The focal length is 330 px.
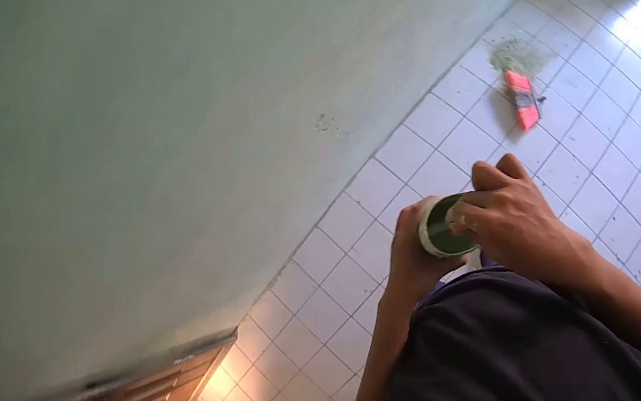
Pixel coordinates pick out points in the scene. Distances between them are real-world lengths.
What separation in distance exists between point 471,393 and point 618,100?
175.7 cm

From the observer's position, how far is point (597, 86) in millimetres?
1147

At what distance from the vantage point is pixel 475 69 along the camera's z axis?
1.402 m

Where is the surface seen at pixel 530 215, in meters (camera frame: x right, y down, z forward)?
(0.190, 0.011, 0.256)

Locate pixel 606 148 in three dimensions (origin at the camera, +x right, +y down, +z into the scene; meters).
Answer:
(1.324, -0.290, 1.095)

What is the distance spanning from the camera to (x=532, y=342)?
9.20 inches

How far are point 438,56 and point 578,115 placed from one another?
750mm

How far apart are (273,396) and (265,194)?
3.697 feet

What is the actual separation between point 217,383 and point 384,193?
1.540 m

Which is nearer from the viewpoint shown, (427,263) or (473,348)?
(473,348)

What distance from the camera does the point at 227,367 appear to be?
1.739 m

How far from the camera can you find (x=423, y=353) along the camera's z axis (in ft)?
1.090

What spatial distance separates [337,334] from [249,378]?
0.653m

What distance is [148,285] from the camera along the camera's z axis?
99.0 cm

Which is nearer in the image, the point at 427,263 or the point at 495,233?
the point at 495,233

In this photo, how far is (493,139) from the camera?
133.7cm

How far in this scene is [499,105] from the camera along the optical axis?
1347 millimetres

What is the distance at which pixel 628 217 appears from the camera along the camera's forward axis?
3.303ft

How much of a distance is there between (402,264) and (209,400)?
2024mm

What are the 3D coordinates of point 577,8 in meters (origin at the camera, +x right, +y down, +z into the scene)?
(1.413, -1.201, 1.225)
